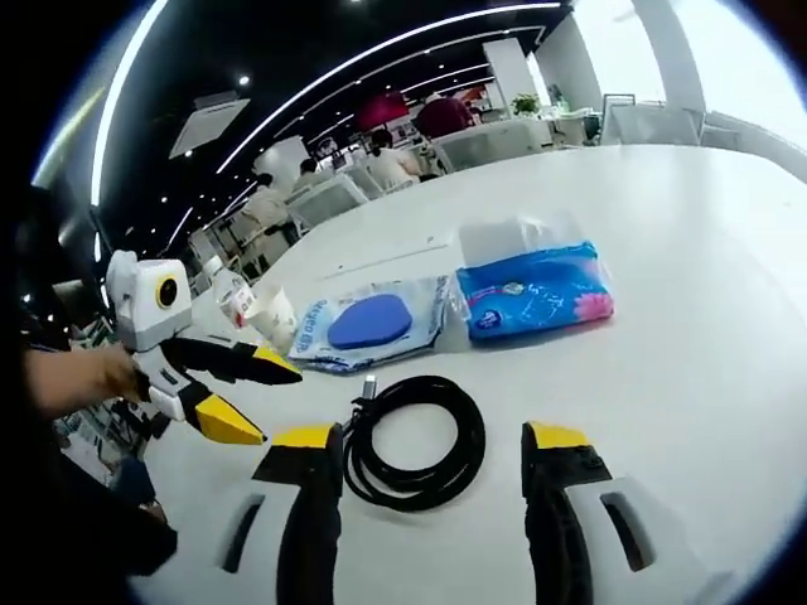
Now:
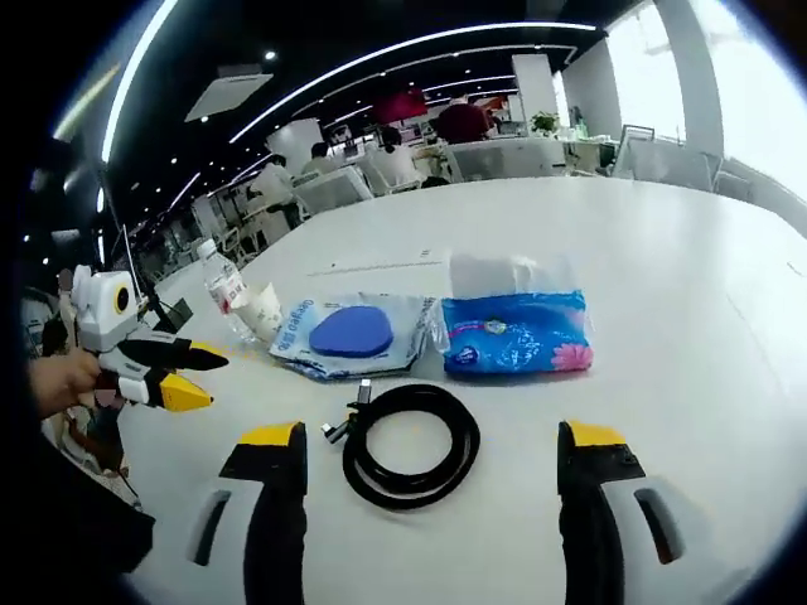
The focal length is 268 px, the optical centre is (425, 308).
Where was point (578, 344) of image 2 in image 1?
[596, 293]
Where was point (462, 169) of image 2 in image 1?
[452, 160]
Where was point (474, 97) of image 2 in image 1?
[452, 91]
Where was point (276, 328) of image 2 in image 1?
[293, 332]
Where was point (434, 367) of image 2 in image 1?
[458, 337]
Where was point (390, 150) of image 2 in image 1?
[378, 154]
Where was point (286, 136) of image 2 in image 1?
[272, 158]
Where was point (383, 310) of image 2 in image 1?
[398, 296]
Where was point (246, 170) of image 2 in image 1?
[237, 198]
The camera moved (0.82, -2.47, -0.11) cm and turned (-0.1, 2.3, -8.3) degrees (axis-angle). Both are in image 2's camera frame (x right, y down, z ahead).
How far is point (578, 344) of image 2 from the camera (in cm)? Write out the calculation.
Same point in image 1: (596, 293)
Lens distortion: too large to triangulate
Estimated depth ≈ 20.8 cm
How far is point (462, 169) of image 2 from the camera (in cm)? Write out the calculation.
Same point in image 1: (452, 160)
Lens distortion: too large to triangulate
Estimated depth ≈ 104.5 cm
